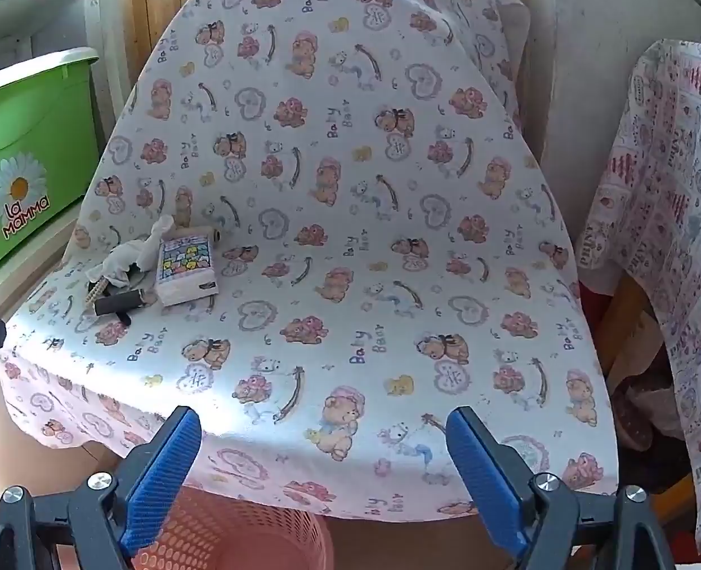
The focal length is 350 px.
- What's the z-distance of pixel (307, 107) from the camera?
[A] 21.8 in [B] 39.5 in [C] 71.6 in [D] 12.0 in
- [D]
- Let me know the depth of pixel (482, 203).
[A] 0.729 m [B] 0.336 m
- [B]
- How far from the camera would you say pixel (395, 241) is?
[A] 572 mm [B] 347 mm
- [B]
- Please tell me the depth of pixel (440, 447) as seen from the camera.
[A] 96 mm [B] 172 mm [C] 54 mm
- [B]
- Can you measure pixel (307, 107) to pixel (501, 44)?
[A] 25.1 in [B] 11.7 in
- [B]
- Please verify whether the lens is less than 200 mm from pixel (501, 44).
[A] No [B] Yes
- [A]
